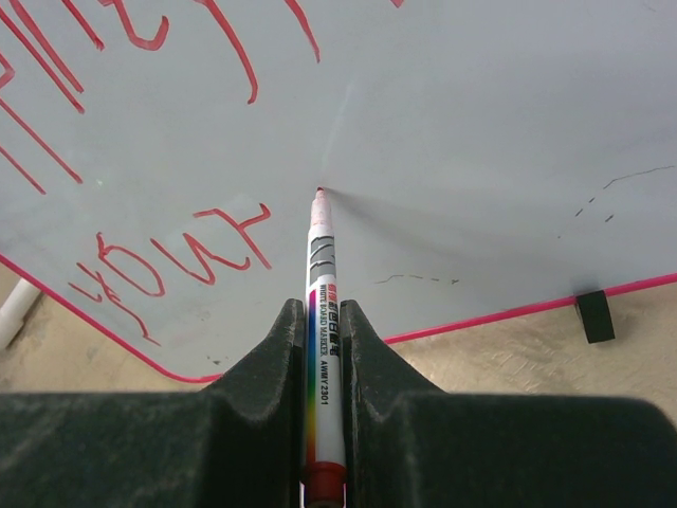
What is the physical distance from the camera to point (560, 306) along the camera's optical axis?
0.800ft

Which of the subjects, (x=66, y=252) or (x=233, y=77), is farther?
(x=66, y=252)

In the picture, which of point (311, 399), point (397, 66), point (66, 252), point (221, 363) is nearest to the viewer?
point (311, 399)

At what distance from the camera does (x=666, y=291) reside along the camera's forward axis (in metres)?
0.24

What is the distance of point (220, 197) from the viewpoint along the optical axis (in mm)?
215

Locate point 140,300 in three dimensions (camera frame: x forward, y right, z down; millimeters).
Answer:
(279, -123, 28)

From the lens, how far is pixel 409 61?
0.16 metres

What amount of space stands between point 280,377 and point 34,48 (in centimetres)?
16.6

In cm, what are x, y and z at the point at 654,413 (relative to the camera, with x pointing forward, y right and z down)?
(3.4, 2.3, 1.2)

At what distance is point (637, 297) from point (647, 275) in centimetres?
2.7

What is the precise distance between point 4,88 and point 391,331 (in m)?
0.22

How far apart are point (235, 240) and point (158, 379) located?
22.3 centimetres

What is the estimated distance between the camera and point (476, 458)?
35mm

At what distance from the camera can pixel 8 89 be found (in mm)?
185

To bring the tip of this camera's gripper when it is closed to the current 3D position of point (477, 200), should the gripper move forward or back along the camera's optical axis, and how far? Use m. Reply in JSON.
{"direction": "forward", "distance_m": 0.053}

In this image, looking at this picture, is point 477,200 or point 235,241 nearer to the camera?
point 477,200

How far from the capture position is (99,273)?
263mm

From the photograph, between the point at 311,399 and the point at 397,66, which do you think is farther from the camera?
the point at 397,66

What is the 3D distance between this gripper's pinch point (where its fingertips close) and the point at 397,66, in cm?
9.9

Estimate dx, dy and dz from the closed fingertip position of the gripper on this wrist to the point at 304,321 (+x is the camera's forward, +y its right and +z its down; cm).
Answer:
(-1.6, -0.5, -0.9)

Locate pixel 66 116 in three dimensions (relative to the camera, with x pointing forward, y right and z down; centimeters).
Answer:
(19.1, -11.6, -5.8)

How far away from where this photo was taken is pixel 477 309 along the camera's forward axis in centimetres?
25.3

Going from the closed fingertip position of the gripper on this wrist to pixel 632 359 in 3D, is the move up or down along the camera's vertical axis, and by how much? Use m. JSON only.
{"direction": "down", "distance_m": 0.026}

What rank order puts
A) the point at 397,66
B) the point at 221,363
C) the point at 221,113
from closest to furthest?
the point at 397,66, the point at 221,113, the point at 221,363

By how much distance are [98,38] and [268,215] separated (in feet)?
0.32

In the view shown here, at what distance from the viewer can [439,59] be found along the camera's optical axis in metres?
0.16

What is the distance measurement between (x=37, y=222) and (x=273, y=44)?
0.546ft
